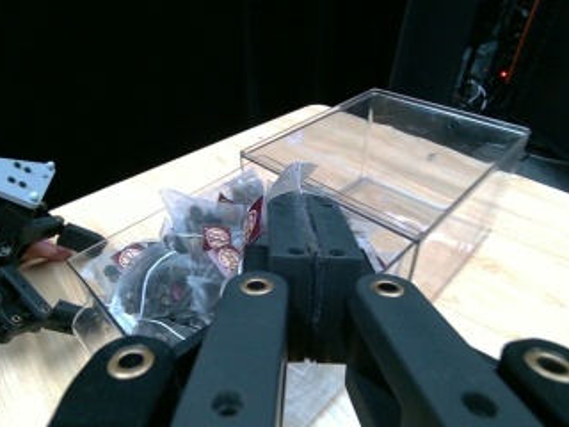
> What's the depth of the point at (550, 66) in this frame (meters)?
Around 1.637 meters
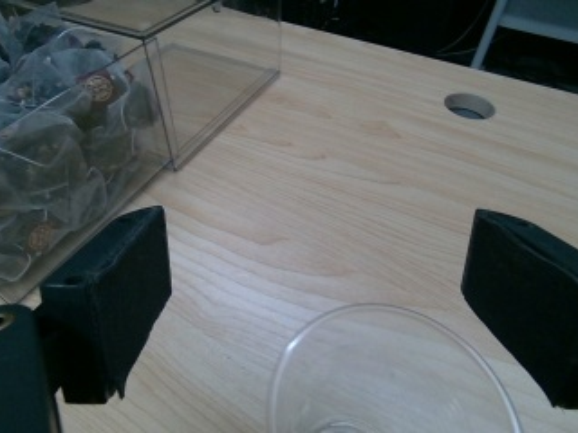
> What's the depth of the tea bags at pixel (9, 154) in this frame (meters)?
Around 0.196 meters
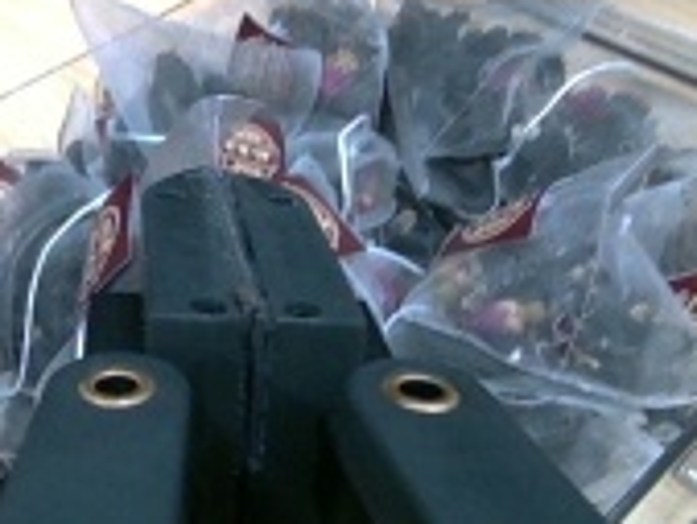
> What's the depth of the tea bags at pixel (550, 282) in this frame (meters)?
Around 0.164 meters
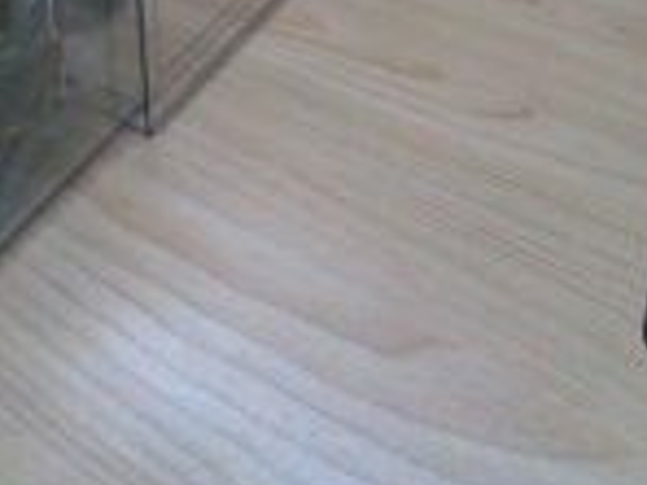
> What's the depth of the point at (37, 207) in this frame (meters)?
Around 0.267 meters
